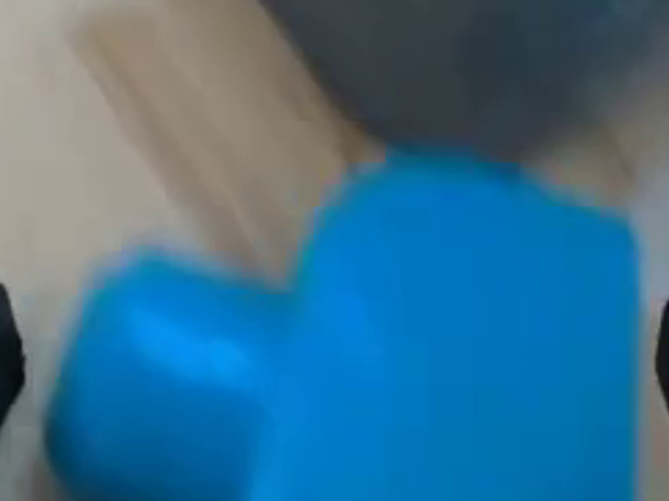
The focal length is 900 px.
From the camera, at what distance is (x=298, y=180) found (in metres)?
0.12

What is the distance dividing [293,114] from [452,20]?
2.4 centimetres

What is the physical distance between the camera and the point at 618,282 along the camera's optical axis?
0.09 metres

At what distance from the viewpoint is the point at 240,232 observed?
0.11m

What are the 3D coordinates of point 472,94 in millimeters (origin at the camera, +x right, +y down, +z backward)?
(18, -21, -122)

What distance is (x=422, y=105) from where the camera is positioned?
12.4 centimetres

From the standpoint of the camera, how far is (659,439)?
0.12m

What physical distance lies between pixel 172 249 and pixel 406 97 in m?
0.04

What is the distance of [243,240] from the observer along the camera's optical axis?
0.359ft

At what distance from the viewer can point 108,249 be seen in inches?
4.04

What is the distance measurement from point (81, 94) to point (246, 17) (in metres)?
0.03

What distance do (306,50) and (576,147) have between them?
0.04 metres

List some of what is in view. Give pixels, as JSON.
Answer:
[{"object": "blue block", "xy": [364, 381]}]

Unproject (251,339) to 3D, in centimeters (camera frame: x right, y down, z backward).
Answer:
(-0.8, 0.8, -8.2)

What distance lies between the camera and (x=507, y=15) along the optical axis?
0.11 meters

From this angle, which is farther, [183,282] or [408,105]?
[408,105]

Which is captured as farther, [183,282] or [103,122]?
[103,122]
